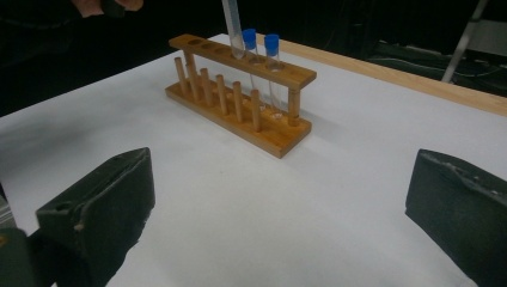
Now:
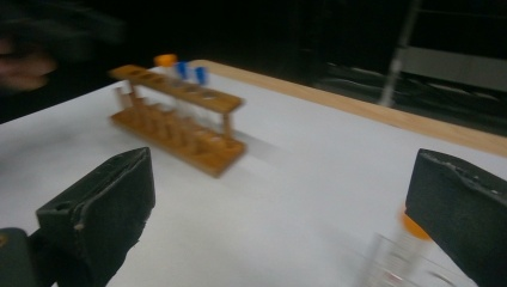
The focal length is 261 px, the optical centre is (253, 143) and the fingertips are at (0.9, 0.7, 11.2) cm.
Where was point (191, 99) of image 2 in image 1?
[257, 71]
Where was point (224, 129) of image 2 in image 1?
[289, 105]
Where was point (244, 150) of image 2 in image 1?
[310, 128]
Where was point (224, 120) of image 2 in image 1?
[290, 95]
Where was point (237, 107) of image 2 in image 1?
[308, 80]
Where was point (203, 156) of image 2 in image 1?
[266, 133]
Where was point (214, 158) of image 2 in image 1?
[278, 136]
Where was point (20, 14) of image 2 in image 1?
out of view
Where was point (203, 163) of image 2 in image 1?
[266, 141]
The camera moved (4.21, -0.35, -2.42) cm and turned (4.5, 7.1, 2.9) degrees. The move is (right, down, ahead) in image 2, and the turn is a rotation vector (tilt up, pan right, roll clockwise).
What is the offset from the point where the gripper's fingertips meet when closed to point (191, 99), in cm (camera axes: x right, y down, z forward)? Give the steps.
Match in image 1: (257, 71)
Lens distortion: small
With the camera's turn undone = (257, 71) rotated by (-4.5, -7.1, -2.9) degrees = (222, 93)
Shift in x = 222 − 191 = 31 px
Pixels from centre = 222 − 253 = -31 px
Depth = (focal length × move right − pixels from centre × move ahead) ÷ shift = (261 × 4.21 − (-31) × (-2.42)) ÷ 31 = (1098.81 − 75.02) ÷ 31 = 1023.79 ÷ 31 = 33.0 cm
Right of the camera = (x − centre x) × depth ÷ focal length = (191 − 253) × 33.0 ÷ 261 = -7.8 cm
Down from the camera = (y − centre y) × depth ÷ focal length = (99 − 143) × 33.0 ÷ 261 = -5.6 cm
Offset = (right, down, depth) − fingertips = (-7.8, -5.6, 33.0) − (0.9, 0.7, 11.2) = (-8.7, -6.3, 21.8) cm
Between the fingers? no
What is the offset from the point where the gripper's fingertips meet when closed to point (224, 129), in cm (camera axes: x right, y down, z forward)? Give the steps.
Match in image 1: (289, 105)
Lens distortion: small
With the camera's turn undone = (289, 105) rotated by (-4.5, -7.1, -2.9) degrees = (255, 125)
Shift in x = 255 − 224 = 31 px
Pixels from centre = 255 − 253 = 2 px
Depth = (focal length × move right − pixels from centre × move ahead) ÷ shift = (261 × 4.21 − 2 × (-2.42)) ÷ 31 = (1098.81 − (-4.84)) ÷ 31 = 1103.65 ÷ 31 = 35.6 cm
Right of the camera = (x − centre x) × depth ÷ focal length = (224 − 253) × 35.6 ÷ 261 = -4.0 cm
Down from the camera = (y − centre y) × depth ÷ focal length = (129 − 143) × 35.6 ÷ 261 = -1.9 cm
Offset = (right, down, depth) − fingertips = (-4.0, -1.9, 35.6) − (0.9, 0.7, 11.2) = (-4.9, -2.6, 24.4) cm
Between the fingers? no
